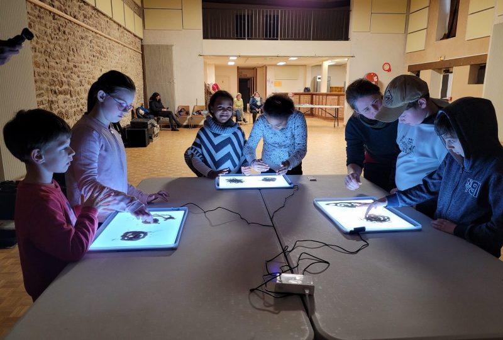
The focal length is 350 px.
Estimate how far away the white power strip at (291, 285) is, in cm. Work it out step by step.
Opposite edges: (273, 282), (314, 285)
True span ~ 12.5 cm
Span in pixels = sqrt((314 - 273)**2 + (285 - 282)**2) = 41 px
Distance = focal length * true span / span in pixels = 350 * 12.5 / 41 = 106.7 cm
